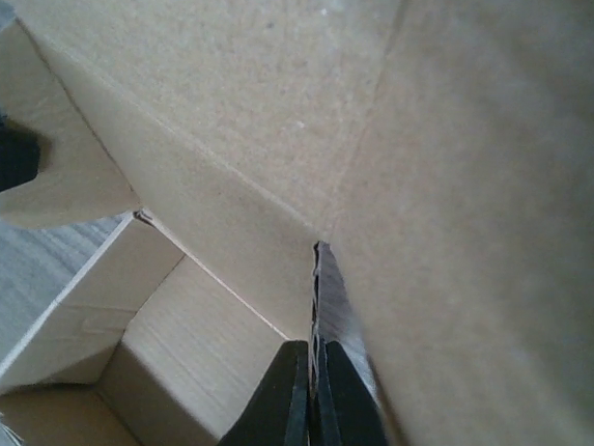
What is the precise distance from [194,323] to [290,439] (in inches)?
7.40

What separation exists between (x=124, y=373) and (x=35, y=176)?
145 millimetres

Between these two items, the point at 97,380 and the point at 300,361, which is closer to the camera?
the point at 300,361

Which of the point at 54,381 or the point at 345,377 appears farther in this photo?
the point at 54,381

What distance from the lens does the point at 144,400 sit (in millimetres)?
235

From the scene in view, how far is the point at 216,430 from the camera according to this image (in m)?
0.225

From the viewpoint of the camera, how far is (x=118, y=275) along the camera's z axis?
20.9 centimetres

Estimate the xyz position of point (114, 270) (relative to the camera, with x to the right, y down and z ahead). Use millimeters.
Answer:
(-91, 24, 203)

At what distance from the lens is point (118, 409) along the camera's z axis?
238 millimetres

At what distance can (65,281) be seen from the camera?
10.39 inches

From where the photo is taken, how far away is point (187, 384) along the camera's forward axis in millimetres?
230

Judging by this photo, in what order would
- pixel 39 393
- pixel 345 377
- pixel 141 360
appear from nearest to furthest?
pixel 345 377, pixel 39 393, pixel 141 360

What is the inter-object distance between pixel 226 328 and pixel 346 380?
0.553 feet

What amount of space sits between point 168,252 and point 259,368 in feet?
0.270

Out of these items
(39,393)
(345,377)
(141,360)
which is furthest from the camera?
(141,360)

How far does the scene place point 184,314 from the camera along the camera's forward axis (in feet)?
0.776

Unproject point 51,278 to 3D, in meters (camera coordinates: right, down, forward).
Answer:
(-0.161, 0.036, 0.267)

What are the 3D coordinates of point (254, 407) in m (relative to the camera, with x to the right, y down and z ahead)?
(-0.007, 0.028, 0.062)

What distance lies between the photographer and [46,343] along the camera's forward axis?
0.199 m

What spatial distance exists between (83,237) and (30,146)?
0.148 m

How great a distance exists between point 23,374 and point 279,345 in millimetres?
125

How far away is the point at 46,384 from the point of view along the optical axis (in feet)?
0.690

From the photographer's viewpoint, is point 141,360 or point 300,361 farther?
point 141,360
